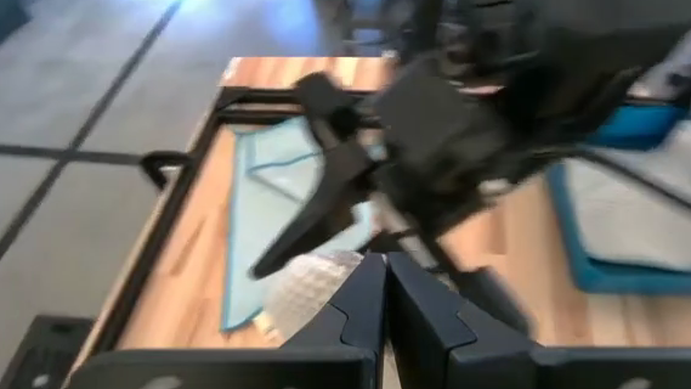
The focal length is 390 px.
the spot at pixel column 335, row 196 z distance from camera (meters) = 0.21
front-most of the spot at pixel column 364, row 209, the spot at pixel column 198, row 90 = spot at pixel column 364, row 209
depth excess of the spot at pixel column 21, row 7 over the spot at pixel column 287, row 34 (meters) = 0.40
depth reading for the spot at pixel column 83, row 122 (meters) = 2.14
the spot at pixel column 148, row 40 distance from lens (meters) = 2.57
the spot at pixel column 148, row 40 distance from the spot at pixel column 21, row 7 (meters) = 1.13
